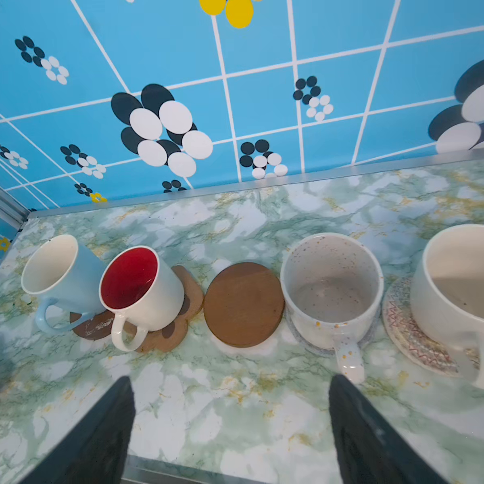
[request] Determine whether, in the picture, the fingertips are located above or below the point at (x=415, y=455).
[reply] above
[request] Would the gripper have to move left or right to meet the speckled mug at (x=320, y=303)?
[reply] right
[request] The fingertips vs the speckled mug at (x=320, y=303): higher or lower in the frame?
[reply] lower
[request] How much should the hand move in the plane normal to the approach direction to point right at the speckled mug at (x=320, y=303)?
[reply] 0.115 metres right, then 0.127 metres down
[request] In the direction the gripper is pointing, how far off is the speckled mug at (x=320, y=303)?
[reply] 0.199 metres
